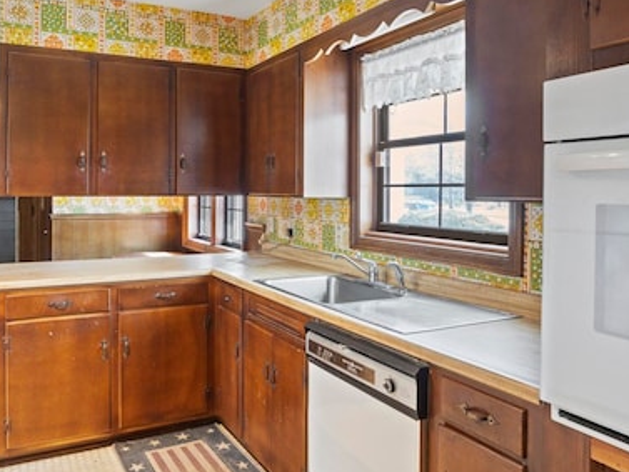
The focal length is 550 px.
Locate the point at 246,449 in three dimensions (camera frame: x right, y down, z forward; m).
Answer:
(-0.35, 1.04, 2.79)

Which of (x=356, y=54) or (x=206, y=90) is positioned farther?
(x=206, y=90)

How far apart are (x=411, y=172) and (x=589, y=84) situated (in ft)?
5.10

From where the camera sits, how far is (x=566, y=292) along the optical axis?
1198 mm

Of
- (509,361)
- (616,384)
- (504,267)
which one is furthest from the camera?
(504,267)

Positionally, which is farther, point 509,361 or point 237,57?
point 237,57

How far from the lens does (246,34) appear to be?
11.7 ft

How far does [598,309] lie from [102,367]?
2332mm

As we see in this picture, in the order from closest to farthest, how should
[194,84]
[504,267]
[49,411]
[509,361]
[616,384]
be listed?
[616,384] → [509,361] → [504,267] → [49,411] → [194,84]

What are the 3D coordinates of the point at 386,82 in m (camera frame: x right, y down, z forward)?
(0.34, -0.74, 2.65)

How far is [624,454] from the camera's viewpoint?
1.17 m

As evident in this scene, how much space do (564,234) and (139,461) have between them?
7.50 ft

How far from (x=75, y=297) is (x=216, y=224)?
1.86 metres

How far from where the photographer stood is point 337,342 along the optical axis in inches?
77.3

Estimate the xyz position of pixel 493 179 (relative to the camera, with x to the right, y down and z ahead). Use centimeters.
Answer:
(54, -18, 178)

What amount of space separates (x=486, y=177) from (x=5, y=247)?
5.49 metres

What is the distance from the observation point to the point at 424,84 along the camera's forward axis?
241 cm

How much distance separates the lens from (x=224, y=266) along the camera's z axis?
10.3ft

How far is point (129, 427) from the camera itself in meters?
2.85

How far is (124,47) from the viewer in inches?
124

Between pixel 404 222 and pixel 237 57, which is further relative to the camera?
pixel 237 57

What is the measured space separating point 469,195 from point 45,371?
211 cm

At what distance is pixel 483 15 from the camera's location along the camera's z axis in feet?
5.90
